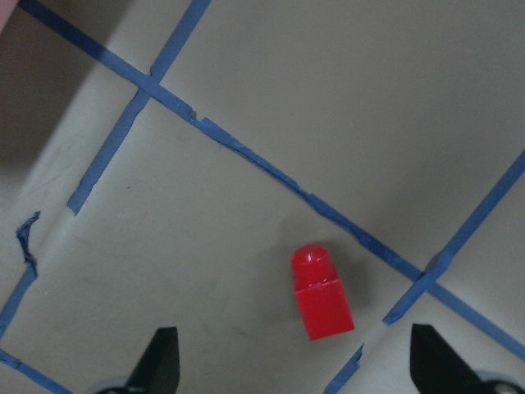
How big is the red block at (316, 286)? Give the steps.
Physical span ~ 6.0 cm
Opposite edges: (304, 246), (332, 334)
Apparent span = sqrt((332 - 304)**2 + (334 - 246)**2) = 92 px
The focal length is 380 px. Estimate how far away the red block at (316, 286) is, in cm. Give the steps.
Distance from the camera = focal length * physical span / apparent span = 380 * 6.0 / 92 = 24.8 cm
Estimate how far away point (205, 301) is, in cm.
28.1
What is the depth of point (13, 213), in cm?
27.1
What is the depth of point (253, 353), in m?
0.290
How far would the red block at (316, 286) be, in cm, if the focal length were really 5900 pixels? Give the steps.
Distance from the camera = focal length * physical span / apparent span = 5900 * 6.0 / 92 = 384.8 cm
